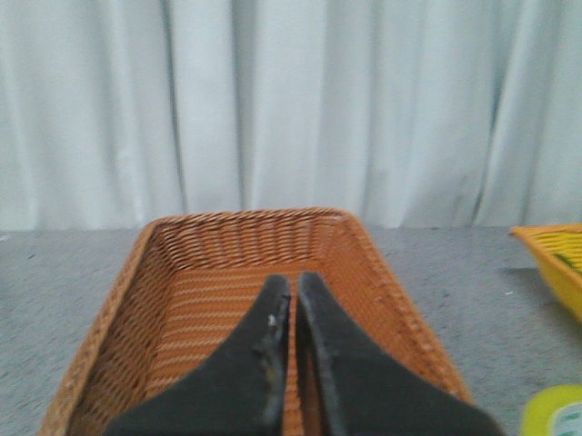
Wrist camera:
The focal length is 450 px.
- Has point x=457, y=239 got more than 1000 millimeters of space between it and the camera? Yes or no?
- no
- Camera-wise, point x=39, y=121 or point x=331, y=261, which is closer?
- point x=331, y=261
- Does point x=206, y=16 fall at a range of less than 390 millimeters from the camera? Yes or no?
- no
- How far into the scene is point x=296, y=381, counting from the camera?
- 100 millimeters
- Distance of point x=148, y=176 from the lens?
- 619 millimeters
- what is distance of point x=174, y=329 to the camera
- 408 millimeters
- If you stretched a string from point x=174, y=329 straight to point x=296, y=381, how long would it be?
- 334 millimeters
